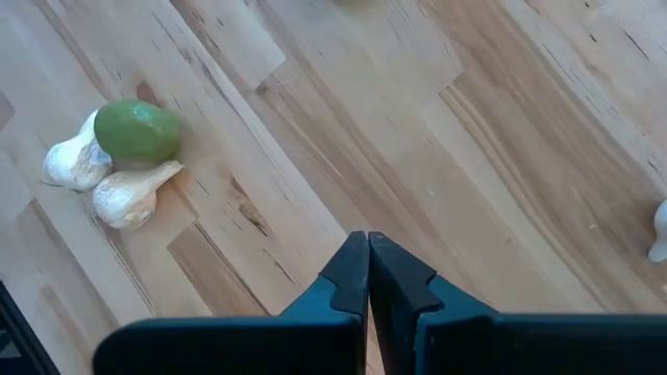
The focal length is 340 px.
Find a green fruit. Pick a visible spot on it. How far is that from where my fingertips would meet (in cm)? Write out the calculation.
Where the fingertips would meet: pixel (372, 245), depth ≈ 10.9 cm
Green fruit: pixel (136, 129), depth ≈ 23.3 cm
Ahead = object depth - fingertip depth = 23.3 - 10.9 = 12.4 cm
Right of the fingertips ≈ -15.3 cm
Down from the fingertips ≈ -5.9 cm
Distance = √(ahead² + right² + down²) = √(12.4² + (-15.3)² + (-5.9)²) = 20.6 cm
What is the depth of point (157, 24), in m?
0.262
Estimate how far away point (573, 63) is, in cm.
19.4
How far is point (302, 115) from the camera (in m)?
0.238
